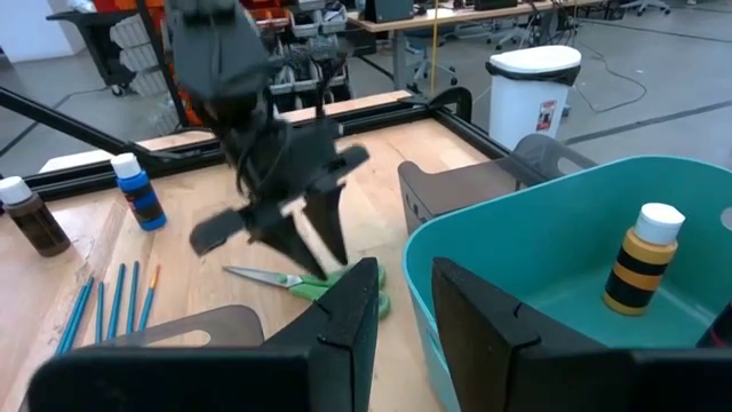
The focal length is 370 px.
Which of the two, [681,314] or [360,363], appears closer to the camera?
[360,363]

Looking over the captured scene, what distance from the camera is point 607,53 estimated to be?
3.877 metres

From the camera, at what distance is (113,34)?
2.249 meters

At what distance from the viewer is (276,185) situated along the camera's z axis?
312mm

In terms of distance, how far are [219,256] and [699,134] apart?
3.018m

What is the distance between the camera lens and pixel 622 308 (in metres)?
0.316

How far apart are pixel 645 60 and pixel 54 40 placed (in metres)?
6.437

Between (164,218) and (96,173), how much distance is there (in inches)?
8.36

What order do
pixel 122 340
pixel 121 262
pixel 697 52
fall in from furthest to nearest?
pixel 697 52 → pixel 121 262 → pixel 122 340

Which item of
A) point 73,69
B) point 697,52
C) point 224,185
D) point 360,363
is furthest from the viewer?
point 73,69

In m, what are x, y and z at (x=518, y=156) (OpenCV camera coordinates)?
(0.185, -0.065, 0.454)

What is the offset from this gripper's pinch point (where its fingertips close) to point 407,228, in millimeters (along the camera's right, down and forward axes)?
(36, 5, 331)

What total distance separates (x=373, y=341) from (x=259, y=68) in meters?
0.224

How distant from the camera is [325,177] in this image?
339 mm

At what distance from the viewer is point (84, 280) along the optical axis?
0.414 metres

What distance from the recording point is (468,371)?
0.077m

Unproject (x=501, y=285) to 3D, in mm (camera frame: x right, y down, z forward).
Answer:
(113, 66, 314)

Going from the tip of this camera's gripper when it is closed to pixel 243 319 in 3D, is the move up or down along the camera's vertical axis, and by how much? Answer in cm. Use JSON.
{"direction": "down", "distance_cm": 8.8}

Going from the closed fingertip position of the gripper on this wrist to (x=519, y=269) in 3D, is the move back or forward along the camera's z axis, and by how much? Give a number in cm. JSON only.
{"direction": "forward", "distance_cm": 20.6}

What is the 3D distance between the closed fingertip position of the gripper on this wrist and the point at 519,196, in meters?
0.202

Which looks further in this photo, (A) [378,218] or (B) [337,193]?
(A) [378,218]

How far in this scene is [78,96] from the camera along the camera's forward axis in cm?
368.0

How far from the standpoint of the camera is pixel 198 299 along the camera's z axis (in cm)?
37.8

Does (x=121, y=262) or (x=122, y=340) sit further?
(x=121, y=262)

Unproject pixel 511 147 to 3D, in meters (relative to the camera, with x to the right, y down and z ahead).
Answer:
(0.792, -0.340, 2.035)

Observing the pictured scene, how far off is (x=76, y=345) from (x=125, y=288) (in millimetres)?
70

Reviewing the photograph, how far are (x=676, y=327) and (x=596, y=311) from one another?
60mm
